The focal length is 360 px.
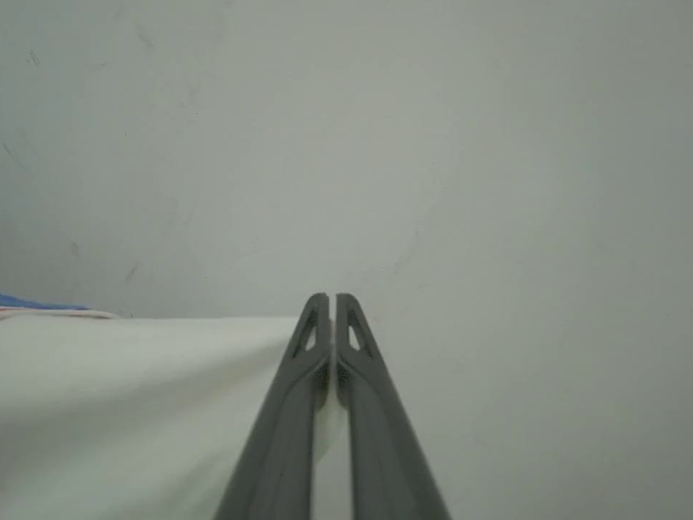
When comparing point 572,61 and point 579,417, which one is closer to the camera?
point 572,61

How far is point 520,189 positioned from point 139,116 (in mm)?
350

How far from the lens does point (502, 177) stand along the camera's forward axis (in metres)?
0.320

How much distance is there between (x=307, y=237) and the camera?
1.120 ft

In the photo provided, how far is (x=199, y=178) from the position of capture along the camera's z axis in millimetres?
329

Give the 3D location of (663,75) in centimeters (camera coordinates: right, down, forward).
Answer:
(26.3, -15.3, 29.1)

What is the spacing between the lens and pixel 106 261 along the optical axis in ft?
1.173

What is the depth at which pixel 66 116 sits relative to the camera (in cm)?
31.6

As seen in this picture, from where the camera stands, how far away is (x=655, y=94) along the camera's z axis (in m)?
0.295

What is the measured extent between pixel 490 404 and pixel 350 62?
0.368m

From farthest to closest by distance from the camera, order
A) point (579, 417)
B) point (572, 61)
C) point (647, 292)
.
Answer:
point (579, 417) → point (647, 292) → point (572, 61)

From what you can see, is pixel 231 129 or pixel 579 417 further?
pixel 579 417

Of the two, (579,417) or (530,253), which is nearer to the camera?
(530,253)

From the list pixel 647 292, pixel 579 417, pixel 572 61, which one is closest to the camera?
pixel 572 61

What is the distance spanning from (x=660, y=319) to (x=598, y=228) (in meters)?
0.121

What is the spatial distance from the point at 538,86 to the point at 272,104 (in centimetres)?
22.6

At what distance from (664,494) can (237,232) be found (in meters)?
0.585

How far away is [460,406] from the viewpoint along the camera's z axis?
0.392 metres

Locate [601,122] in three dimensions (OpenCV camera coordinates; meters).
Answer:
(0.217, -0.117, 0.303)

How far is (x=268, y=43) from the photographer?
29.6 centimetres

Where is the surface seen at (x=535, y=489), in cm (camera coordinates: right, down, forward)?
(22.6, 27.5, 42.6)

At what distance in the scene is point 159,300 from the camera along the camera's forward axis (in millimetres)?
369

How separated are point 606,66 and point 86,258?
0.513 metres
